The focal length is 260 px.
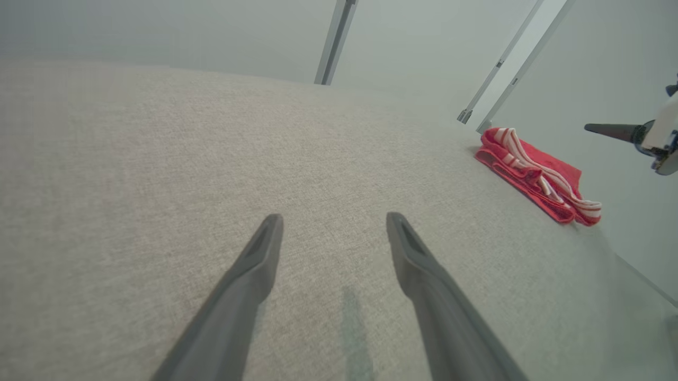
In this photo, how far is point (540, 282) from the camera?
8.18 inches

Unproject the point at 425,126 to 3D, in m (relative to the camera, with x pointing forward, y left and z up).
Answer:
(0.394, -0.134, 0.088)

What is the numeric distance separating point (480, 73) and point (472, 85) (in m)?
0.059

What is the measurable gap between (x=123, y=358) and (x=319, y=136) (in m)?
0.193

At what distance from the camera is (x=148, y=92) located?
20.5 centimetres

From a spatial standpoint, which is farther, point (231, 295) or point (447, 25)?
point (447, 25)

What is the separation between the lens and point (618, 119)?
0.807 metres

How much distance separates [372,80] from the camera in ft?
2.786

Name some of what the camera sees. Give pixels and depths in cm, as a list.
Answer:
- garment [534,174]: 33.0 cm

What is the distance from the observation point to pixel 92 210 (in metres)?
0.113

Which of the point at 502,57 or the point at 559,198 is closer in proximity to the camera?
the point at 559,198

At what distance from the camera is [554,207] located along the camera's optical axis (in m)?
0.321

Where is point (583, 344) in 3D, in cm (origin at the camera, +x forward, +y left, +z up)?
(18.3, -18.4, -11.9)

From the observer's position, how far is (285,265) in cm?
12.7

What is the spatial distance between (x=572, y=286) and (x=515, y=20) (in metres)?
1.148

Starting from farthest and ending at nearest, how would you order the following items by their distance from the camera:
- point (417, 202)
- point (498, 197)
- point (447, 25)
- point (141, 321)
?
point (447, 25) > point (498, 197) > point (417, 202) > point (141, 321)

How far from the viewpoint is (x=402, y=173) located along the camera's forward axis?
0.787ft

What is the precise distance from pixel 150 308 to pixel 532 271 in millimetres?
261
